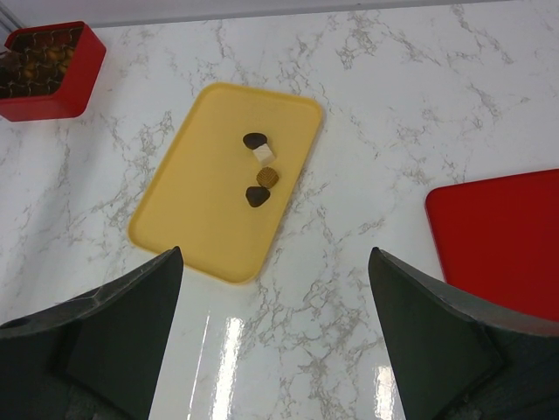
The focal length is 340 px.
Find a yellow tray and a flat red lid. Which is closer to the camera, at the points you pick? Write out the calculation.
Yellow tray: pixel (192, 220), depth ≈ 50.3 cm
Flat red lid: pixel (498, 236), depth ≈ 40.7 cm
Depths: 40.7 < 50.3
Closer to the camera: flat red lid
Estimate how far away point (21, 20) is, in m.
0.778
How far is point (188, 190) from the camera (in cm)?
52.3
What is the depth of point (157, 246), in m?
0.497
